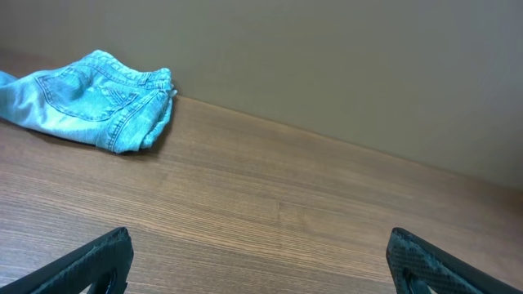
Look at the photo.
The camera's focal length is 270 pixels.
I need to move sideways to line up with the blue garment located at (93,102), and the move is 27.3 centimeters to the left.
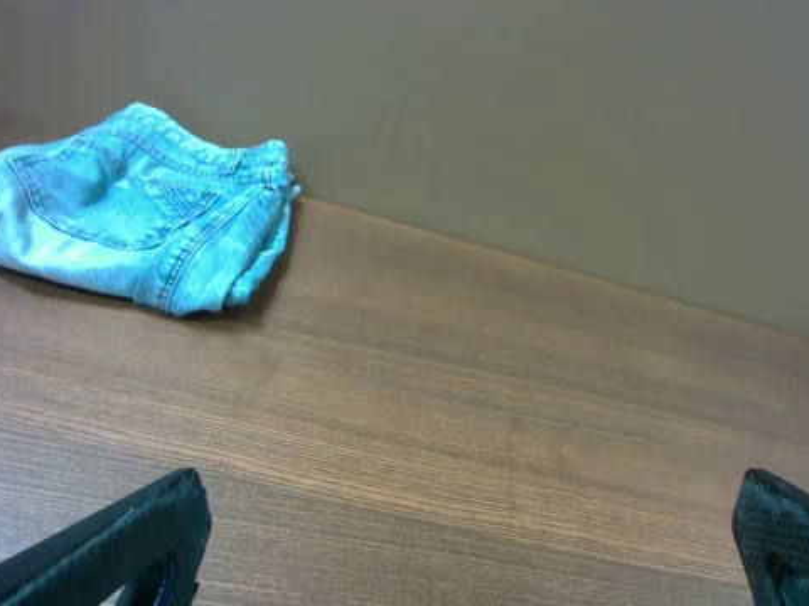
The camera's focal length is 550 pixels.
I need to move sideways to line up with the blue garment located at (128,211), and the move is 27.0 centimeters to the left.
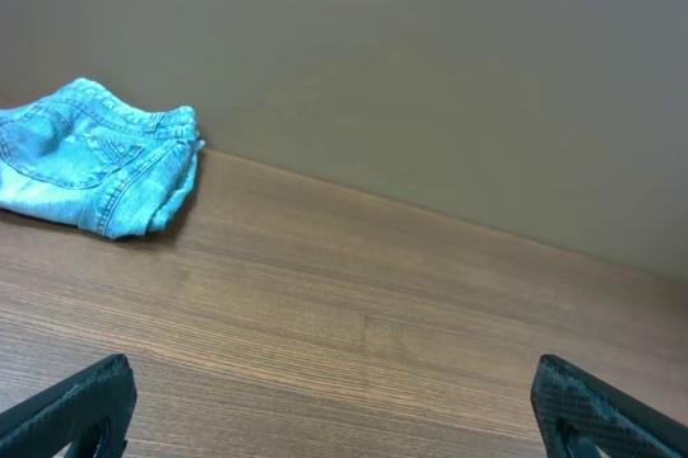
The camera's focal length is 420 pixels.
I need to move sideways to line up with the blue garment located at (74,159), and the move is 27.3 centimeters to the left.
